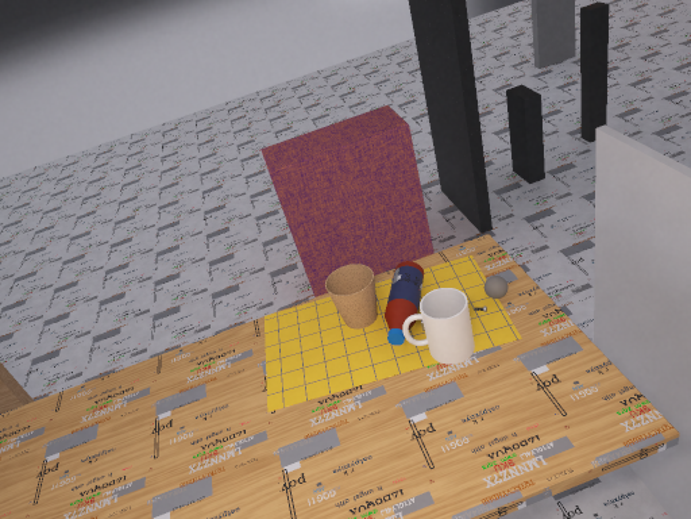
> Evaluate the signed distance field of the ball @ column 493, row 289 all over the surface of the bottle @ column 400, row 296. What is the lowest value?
0.117 metres
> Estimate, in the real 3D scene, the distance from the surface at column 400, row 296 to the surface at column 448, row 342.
0.147 metres
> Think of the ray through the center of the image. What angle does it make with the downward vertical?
55°
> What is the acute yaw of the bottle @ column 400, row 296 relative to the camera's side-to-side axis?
77°
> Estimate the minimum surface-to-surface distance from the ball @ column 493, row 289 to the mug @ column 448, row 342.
0.089 metres
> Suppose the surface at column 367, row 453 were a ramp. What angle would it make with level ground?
0°
